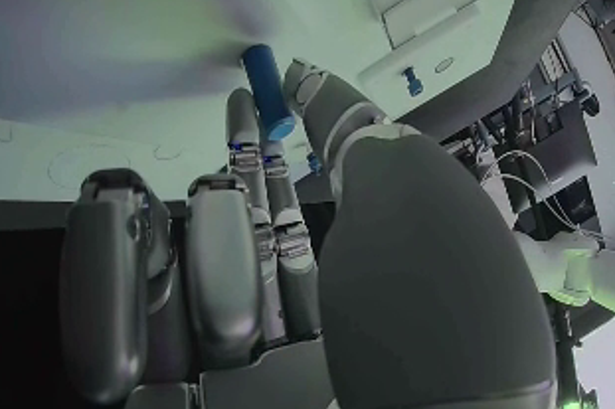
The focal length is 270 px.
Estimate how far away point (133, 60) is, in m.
0.10
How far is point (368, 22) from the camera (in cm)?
16.0
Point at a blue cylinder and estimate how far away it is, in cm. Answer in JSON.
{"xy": [263, 76], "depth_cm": 12.3}
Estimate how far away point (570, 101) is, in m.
1.15
